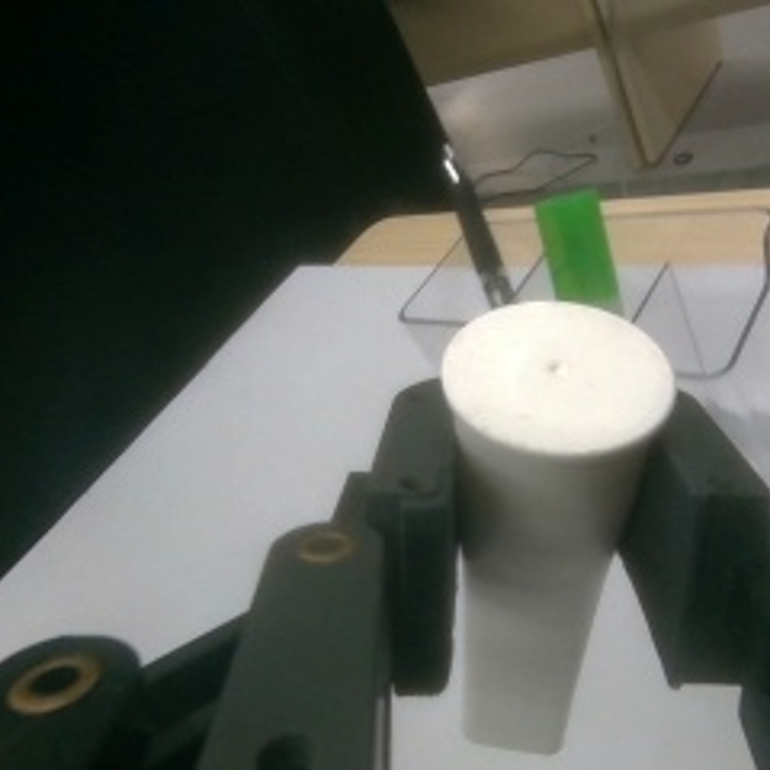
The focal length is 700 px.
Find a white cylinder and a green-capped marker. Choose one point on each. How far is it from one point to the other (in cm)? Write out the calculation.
White cylinder: at (556, 373), depth: about 8.6 cm
Green-capped marker: at (575, 239), depth: about 25.4 cm
Gap across the image: about 5.8 cm
Depth gap = 25.4 - 8.6 = 16.8 cm
Total distance = sqrt(gap across the image^2 + depth gap^2) = sqrt(5.8^2 + 16.8^2) = 17.8 cm
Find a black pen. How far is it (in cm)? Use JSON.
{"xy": [486, 255], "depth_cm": 28.8}
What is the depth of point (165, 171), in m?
1.107
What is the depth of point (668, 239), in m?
0.246
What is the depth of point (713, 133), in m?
1.781
